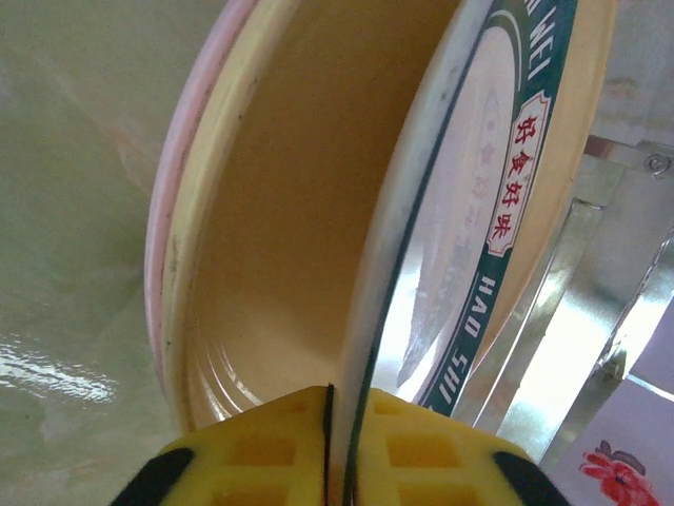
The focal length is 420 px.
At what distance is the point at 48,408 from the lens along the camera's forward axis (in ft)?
0.338

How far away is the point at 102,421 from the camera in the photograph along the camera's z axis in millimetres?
115

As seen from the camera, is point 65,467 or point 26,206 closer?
point 26,206

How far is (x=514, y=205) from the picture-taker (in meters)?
0.189

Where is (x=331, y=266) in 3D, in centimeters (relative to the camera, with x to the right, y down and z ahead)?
(-0.2, 0.4, 13.2)

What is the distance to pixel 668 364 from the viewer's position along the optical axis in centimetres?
74.7

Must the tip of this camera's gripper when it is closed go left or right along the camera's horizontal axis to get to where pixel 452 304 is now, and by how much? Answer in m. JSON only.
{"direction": "right", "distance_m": 0.052}

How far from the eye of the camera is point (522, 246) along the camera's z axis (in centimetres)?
20.5

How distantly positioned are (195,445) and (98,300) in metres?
0.054

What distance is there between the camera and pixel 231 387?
4.74 inches

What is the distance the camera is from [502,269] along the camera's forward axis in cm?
19.8

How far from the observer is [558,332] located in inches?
9.69

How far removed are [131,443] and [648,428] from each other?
0.893m

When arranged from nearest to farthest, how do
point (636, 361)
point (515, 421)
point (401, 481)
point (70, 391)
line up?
1. point (401, 481)
2. point (70, 391)
3. point (515, 421)
4. point (636, 361)

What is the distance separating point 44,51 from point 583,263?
0.829 ft

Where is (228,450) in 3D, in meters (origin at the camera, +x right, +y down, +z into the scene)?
(-0.017, 0.031, 0.064)

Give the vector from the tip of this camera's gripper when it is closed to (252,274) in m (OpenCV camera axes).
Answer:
(-0.024, -0.024, 0.019)

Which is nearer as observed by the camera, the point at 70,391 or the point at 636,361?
the point at 70,391

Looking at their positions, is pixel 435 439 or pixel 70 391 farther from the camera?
pixel 70 391

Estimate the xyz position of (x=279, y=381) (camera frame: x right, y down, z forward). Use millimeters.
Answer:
(-19, 43, 140)

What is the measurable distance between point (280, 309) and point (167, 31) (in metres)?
0.078

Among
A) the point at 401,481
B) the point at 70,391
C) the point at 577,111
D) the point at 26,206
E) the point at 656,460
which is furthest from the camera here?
the point at 656,460

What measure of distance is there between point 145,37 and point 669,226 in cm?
23.5

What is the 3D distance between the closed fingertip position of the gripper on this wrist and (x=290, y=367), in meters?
0.050

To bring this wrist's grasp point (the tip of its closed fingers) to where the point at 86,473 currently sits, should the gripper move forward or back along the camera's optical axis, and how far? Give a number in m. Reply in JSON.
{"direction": "forward", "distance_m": 0.024}

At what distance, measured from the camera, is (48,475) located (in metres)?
0.111

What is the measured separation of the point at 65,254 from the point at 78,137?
2.6cm
